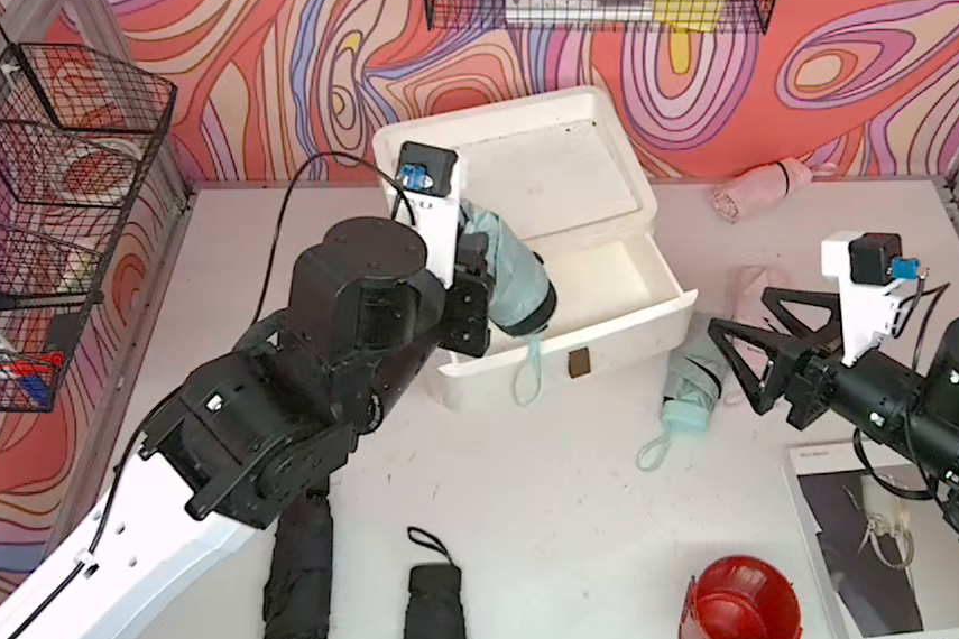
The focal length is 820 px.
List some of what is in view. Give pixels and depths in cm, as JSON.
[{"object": "red metal bucket", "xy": [743, 616], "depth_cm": 83.3}]
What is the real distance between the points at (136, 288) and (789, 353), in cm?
94.0
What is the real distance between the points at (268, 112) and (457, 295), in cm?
74.6
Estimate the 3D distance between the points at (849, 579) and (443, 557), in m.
0.414
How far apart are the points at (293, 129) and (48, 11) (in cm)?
36.4
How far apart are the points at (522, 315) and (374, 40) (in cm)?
54.7
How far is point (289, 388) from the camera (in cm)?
47.1
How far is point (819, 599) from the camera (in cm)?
85.0
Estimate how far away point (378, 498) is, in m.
0.927
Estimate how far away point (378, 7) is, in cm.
105.5
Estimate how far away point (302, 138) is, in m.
1.205
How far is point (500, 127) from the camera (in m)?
0.940
